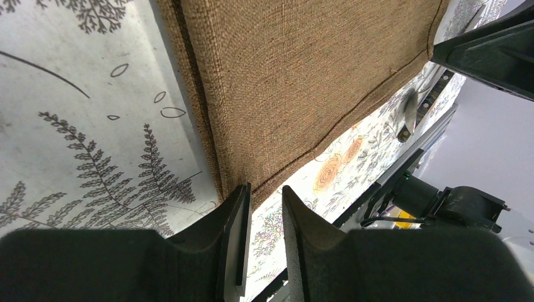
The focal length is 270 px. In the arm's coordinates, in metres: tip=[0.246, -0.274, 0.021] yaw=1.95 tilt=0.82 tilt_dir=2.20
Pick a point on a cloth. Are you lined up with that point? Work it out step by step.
Cloth: at (293, 65)
Going straight down, the gripper lands at: (254, 180)
Gap right in the image ≈ 0.026 m
Gap up in the image ≈ 0.060 m
Image right, in the arm's axes = (cos(yaw), sin(yaw)) = (cos(1.95), sin(1.95)) = (-0.370, 0.929)
Image up, in the arm's axes = (-sin(yaw), cos(yaw)) = (-0.929, -0.370)
Move = gap right · image right + gap up · image up = 0.026 · (-0.370, 0.929) + 0.060 · (-0.929, -0.370) = (-0.065, 0.002) m
Target = tip + move = (0.246, -0.274) + (-0.065, 0.002) = (0.181, -0.272) m
Length of the move = √((-0.065)² + 0.002²) = 0.065 m
Lined up (within 0.02 m)? 0.065 ≥ 0.02, so no
